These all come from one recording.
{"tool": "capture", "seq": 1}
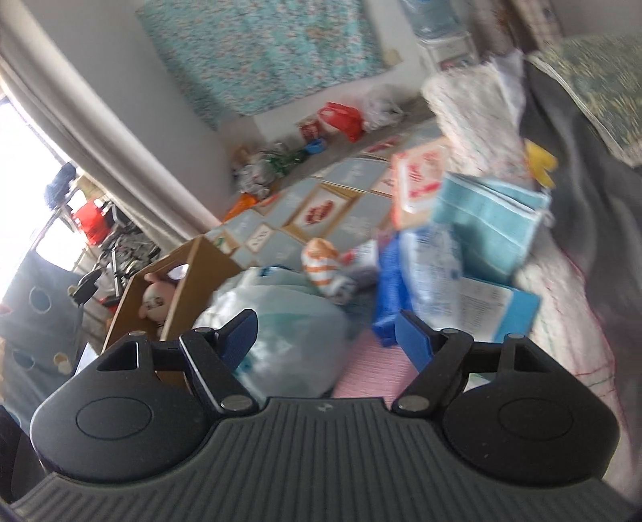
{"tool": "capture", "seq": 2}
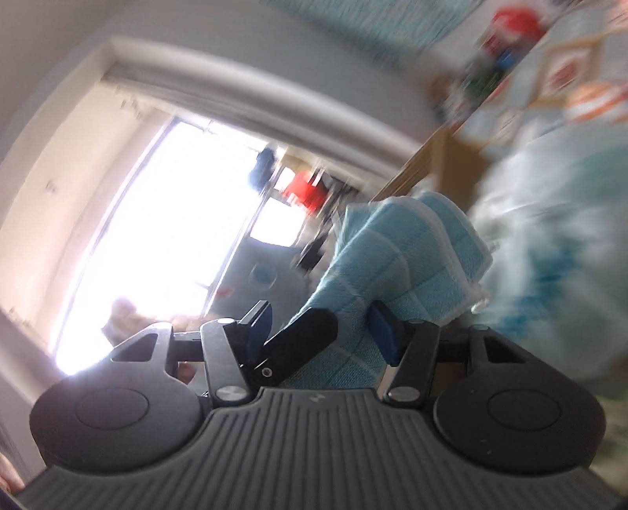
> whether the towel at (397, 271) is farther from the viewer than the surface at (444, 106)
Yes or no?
no
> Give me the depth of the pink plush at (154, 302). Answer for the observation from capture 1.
544 mm or so.
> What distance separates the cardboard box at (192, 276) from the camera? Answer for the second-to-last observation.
Somewhere near 439 mm.
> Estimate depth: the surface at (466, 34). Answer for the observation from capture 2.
Close to 1178 mm.
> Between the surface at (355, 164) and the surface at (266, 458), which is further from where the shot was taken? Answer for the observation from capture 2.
Looks like the surface at (355, 164).
